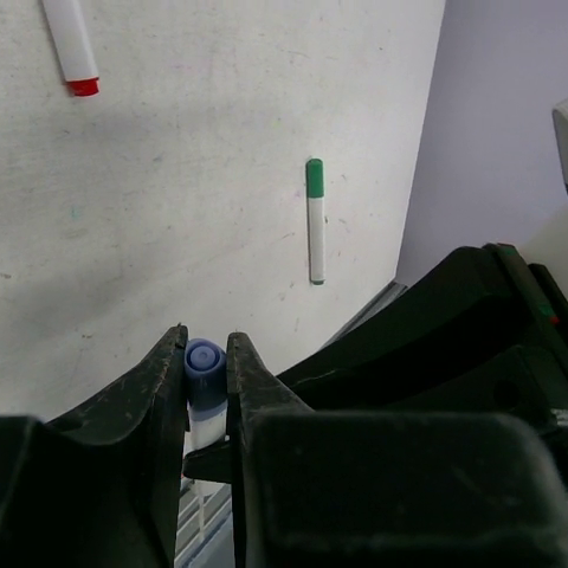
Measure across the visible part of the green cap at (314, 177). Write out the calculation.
Real span: about 3.2 cm
Edge pixels: (314, 159), (314, 198)
Span in the image = 198 - 159 = 39 px
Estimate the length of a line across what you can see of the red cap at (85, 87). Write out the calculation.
Real span: about 1.2 cm
Edge pixels: (70, 90), (99, 85)
Span in the image = sqrt((99 - 70)^2 + (90 - 85)^2) = 29 px
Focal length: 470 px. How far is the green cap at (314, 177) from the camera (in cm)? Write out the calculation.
Depth = focal length * real span / span in the image = 470 * 3.2 / 39 = 38.6 cm
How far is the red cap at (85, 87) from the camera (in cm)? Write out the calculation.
Depth = focal length * real span / span in the image = 470 * 1.2 / 29 = 19.4 cm
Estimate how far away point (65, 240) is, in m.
0.206
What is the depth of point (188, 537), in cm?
39.3
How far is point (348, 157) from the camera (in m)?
0.435
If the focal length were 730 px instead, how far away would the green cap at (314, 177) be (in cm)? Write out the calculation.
Depth = focal length * real span / span in the image = 730 * 3.2 / 39 = 59.9 cm
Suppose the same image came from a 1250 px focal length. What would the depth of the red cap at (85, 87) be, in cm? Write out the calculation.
Depth = focal length * real span / span in the image = 1250 * 1.2 / 29 = 51.7 cm
